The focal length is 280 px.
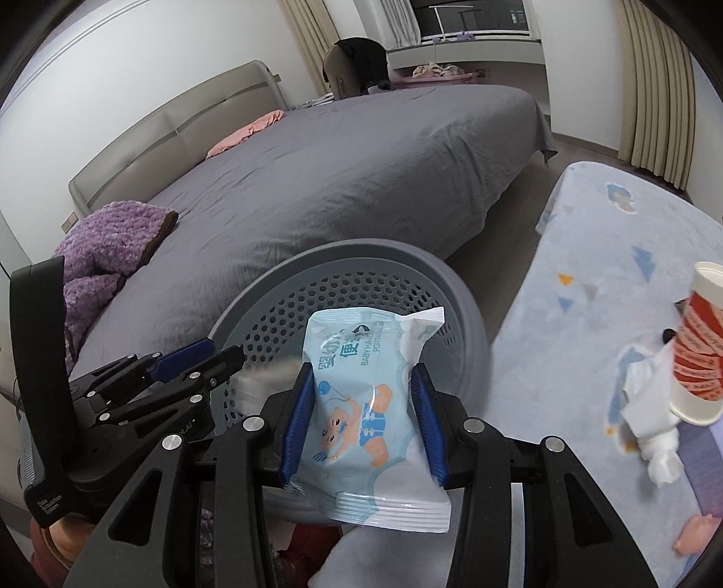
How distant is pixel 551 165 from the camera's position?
113.8cm

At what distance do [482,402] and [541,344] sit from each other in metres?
0.066

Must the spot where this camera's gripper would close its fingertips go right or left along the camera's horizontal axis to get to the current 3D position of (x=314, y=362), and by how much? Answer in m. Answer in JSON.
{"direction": "left", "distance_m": 0.022}

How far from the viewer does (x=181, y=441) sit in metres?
0.063

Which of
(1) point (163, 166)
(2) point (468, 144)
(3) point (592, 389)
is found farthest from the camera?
(1) point (163, 166)

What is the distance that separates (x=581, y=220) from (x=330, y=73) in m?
1.962

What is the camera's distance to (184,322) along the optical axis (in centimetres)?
31.2

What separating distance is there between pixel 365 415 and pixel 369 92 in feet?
7.165

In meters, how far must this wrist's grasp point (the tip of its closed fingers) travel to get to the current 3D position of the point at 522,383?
0.114

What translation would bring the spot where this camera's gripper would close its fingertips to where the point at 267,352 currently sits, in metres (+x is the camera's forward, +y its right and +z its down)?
(0.199, -0.120, 0.017)

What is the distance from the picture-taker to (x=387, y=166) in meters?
0.431

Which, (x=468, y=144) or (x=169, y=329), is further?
(x=468, y=144)

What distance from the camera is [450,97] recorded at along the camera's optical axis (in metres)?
0.693

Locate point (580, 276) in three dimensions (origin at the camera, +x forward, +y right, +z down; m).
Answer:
(0.196, 0.199, -0.030)

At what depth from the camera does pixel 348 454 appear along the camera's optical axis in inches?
3.61

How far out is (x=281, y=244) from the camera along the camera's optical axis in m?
0.363

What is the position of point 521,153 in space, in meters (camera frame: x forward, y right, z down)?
(0.723, 0.540, -0.531)

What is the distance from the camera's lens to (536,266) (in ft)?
0.720

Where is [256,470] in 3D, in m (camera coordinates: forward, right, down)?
(0.063, -0.029, 0.044)

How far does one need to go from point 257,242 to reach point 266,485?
0.351m

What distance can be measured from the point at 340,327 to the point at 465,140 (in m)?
0.592

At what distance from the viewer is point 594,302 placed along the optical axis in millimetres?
176

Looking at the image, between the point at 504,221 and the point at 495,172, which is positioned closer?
the point at 495,172

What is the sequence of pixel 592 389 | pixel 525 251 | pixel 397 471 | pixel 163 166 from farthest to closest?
pixel 163 166 → pixel 525 251 → pixel 592 389 → pixel 397 471

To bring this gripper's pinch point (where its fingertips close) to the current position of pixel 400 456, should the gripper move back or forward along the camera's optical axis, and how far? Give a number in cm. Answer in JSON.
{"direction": "back", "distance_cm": 4.2}

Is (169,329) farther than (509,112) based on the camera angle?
No

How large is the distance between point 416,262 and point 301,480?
0.201 m
